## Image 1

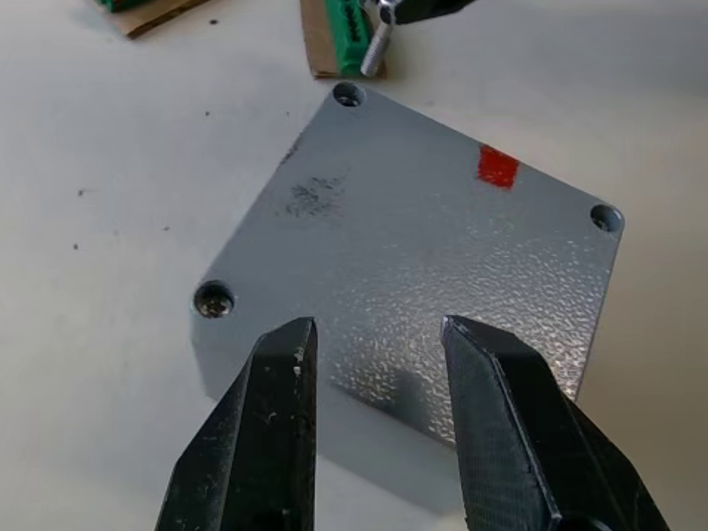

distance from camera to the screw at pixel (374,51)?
Estimated at 19.9 cm.

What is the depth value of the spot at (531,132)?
I'd say 21.5 cm.

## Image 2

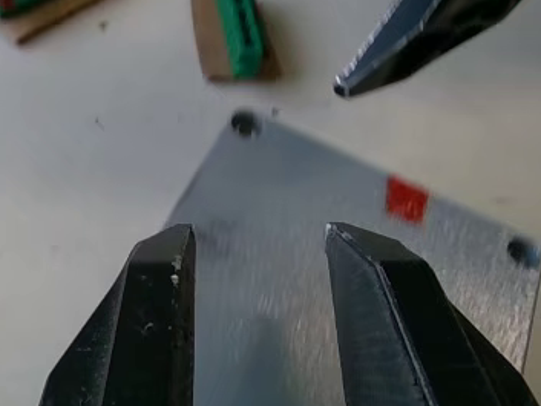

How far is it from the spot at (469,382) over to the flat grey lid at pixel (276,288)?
It's about 5.7 cm.

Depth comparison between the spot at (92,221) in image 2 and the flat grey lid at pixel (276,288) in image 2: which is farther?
The spot at (92,221) in image 2.

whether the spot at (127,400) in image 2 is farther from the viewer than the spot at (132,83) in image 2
No.

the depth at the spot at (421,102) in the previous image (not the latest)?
Estimated at 21.1 cm.

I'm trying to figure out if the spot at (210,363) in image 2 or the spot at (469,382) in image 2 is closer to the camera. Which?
The spot at (469,382) in image 2 is nearer.

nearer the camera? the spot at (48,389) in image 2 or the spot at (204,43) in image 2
That would be the spot at (48,389) in image 2.

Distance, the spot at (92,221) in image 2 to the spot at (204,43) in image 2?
It's about 7.8 cm.

